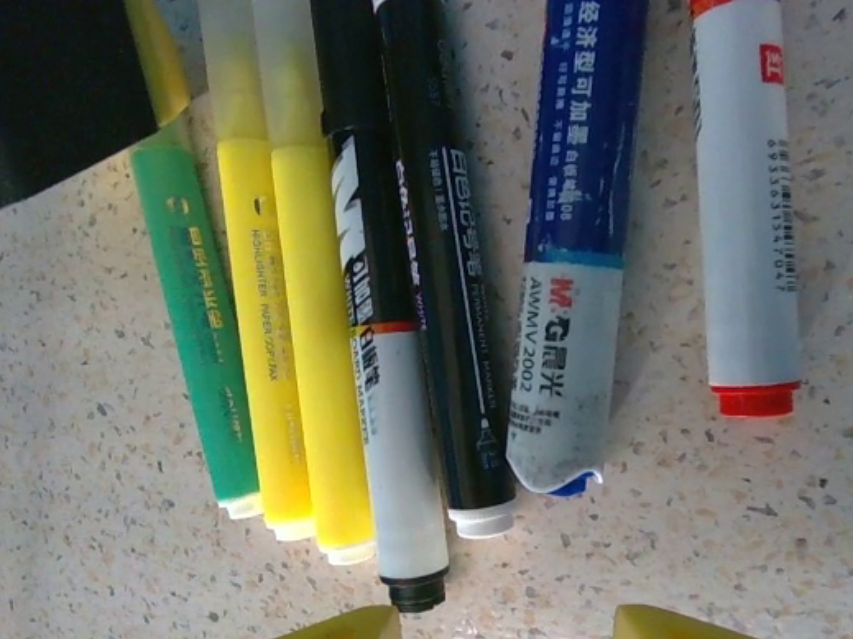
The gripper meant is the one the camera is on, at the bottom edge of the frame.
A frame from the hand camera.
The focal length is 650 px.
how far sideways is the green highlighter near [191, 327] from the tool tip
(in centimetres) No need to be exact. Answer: 8 centimetres left
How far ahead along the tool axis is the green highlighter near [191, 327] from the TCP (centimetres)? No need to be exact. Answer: ~9 centimetres
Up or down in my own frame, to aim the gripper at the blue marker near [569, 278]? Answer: Up
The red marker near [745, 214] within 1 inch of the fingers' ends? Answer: No
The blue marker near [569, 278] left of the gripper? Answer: No
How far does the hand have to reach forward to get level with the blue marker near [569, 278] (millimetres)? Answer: ~46 millimetres
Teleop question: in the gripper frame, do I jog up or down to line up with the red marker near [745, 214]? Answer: Up
